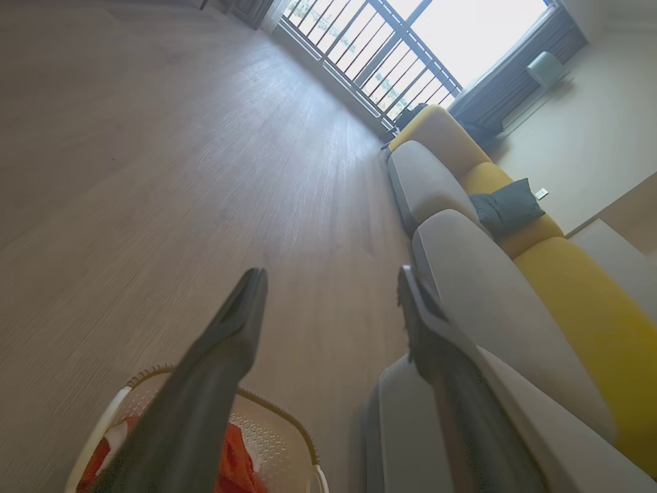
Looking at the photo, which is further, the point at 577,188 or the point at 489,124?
the point at 489,124

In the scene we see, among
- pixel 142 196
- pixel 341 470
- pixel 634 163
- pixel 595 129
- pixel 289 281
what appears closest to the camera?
pixel 341 470

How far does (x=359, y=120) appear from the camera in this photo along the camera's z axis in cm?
333.8

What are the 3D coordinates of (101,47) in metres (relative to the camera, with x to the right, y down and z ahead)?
(-0.752, -0.659, 1.096)

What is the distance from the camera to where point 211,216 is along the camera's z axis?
934 mm

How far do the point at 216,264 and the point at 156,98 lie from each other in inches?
26.81

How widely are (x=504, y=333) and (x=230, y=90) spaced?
1.552 metres

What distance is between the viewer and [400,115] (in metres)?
3.298

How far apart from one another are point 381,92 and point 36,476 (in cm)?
381.1

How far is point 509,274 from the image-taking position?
4.732 ft

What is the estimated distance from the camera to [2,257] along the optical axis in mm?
536

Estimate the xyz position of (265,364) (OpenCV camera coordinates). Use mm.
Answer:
(-137, 255, 741)

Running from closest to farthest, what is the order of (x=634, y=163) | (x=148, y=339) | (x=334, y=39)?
(x=148, y=339) → (x=634, y=163) → (x=334, y=39)

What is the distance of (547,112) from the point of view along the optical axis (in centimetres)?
296.1

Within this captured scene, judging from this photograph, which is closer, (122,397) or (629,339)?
(122,397)

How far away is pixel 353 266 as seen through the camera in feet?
4.293

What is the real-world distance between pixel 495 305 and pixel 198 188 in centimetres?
104.8

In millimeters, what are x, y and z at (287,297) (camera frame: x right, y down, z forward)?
(-113, 139, 932)

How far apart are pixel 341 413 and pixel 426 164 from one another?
1.847m

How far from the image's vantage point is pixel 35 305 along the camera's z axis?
52.7cm

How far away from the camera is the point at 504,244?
1.928 metres

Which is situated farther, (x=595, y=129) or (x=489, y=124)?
(x=489, y=124)

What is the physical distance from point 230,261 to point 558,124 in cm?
310.9
